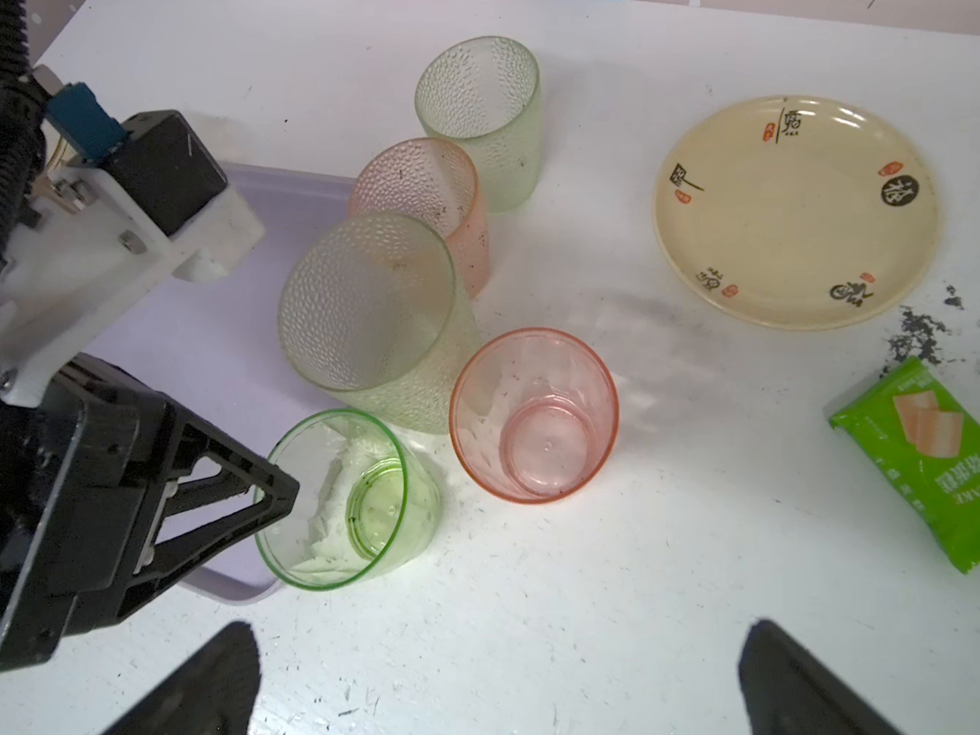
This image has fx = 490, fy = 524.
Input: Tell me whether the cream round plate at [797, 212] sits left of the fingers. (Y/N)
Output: N
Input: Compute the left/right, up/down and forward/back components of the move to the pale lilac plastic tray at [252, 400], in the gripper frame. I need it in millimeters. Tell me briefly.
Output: Go 164 mm left, 82 mm down and 224 mm forward.
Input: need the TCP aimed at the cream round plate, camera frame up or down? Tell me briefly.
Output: The answer is up.
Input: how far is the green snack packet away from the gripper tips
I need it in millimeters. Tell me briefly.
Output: Approximately 245 mm.
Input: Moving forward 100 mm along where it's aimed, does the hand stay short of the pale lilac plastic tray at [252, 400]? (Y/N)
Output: Y
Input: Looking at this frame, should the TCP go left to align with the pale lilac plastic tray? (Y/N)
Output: Y
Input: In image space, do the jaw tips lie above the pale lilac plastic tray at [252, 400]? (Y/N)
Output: N.
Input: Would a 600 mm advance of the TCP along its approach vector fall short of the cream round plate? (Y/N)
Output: N
